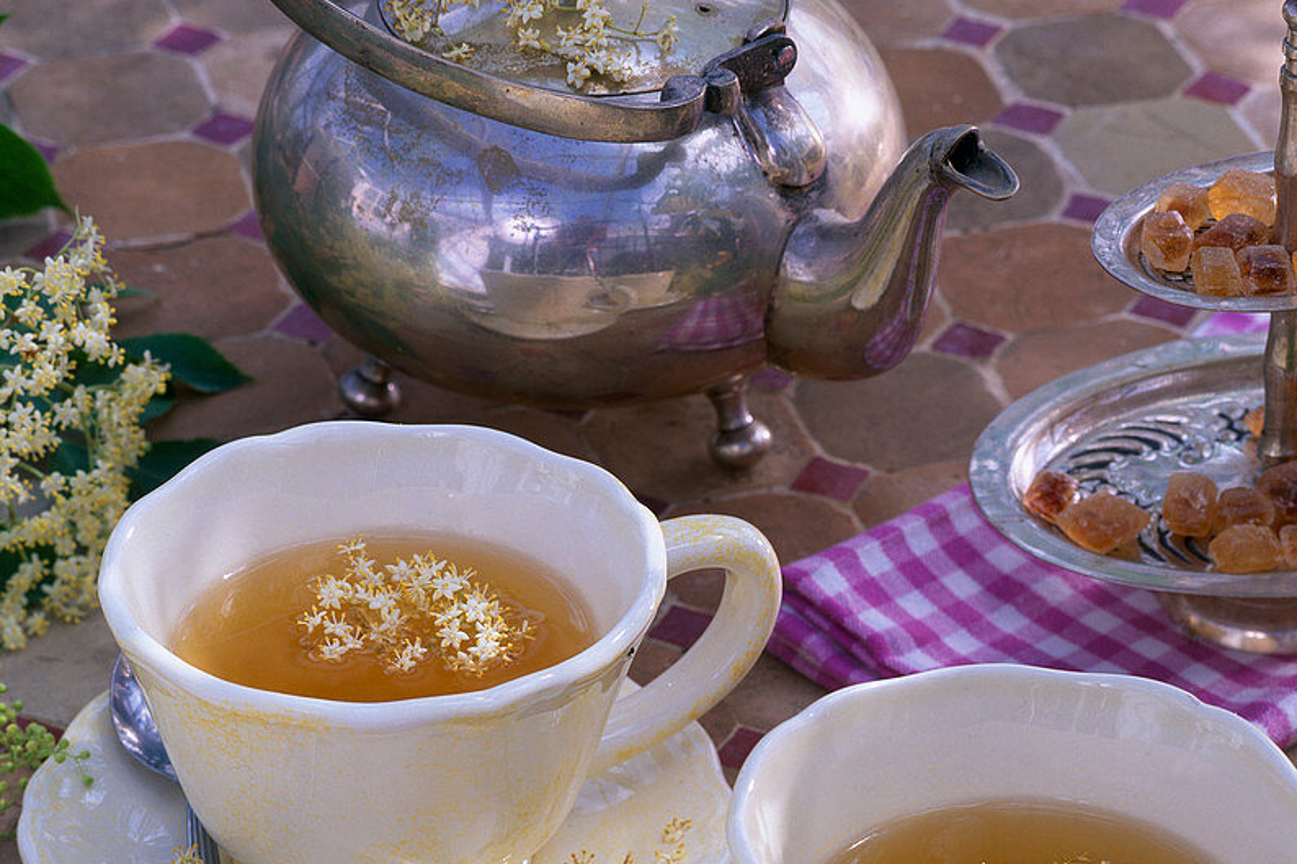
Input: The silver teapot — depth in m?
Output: roughly 0.824 m
